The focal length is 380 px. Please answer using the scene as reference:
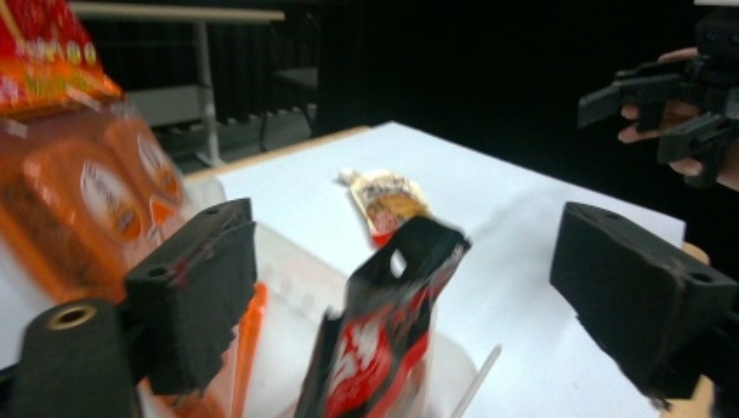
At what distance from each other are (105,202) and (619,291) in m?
0.180

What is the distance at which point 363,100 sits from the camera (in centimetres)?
164.5

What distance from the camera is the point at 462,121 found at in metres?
1.347

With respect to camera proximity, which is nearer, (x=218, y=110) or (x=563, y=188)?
(x=563, y=188)

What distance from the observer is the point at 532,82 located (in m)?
1.150

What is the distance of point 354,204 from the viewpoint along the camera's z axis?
0.465 metres

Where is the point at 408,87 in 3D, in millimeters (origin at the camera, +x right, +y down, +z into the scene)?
(151, -473, 1468)

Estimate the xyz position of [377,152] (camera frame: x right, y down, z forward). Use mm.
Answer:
(12, -94, 623)

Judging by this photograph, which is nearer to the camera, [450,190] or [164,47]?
[450,190]

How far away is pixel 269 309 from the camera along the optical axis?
303 millimetres

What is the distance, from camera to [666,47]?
0.943 metres

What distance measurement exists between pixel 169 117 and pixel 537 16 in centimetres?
154.0

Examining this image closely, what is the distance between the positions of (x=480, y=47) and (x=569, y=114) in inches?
14.18

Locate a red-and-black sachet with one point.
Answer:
(384,340)

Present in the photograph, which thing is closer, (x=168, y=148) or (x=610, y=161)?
(x=610, y=161)

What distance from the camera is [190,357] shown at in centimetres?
6.7

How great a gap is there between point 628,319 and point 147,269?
3.56 inches

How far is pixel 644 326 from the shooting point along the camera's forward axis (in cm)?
7.1
